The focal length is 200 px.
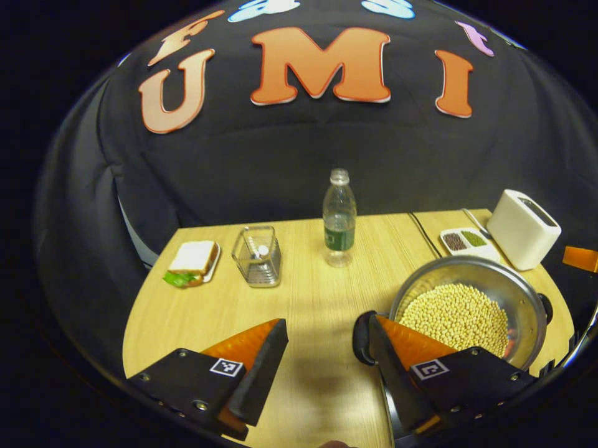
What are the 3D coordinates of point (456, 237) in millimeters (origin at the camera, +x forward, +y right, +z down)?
(392, 401, 38)

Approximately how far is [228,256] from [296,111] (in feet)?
1.525

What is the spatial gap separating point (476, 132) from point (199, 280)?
1.019 metres

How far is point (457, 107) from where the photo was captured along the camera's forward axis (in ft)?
1.321

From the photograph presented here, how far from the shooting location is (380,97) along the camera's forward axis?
1.386 feet

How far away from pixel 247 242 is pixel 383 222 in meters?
0.366

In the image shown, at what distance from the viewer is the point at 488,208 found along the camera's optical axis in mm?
667

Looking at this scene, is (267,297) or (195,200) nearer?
(267,297)

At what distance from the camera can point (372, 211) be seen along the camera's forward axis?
2.252 ft

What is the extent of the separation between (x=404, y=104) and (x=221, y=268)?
0.714 meters

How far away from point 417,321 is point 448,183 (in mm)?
646

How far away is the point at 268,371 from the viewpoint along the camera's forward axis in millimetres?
85

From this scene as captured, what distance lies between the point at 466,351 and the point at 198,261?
0.468 m

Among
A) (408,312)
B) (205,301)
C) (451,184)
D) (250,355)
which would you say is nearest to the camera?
(250,355)

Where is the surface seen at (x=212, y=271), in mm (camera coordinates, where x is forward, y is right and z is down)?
(415, -200, 120)

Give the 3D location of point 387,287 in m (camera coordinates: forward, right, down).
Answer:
(0.344, 0.171, 0.144)

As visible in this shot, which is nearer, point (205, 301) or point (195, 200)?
point (205, 301)

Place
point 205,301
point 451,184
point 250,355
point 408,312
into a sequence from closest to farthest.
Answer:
point 250,355 < point 408,312 < point 205,301 < point 451,184

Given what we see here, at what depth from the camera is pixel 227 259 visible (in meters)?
0.462

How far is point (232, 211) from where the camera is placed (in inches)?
26.89

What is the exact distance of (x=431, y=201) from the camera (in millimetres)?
653

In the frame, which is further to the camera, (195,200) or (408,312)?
(195,200)

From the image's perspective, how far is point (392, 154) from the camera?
538 mm
